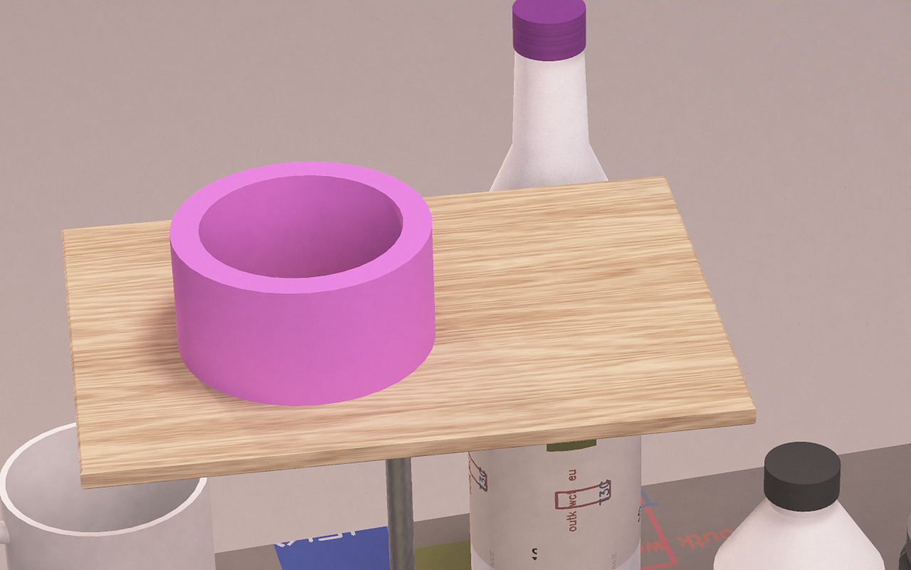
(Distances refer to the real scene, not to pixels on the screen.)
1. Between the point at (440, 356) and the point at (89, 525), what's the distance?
0.33 m
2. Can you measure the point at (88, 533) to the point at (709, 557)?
0.30 m
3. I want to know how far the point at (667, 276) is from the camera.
1.33 m
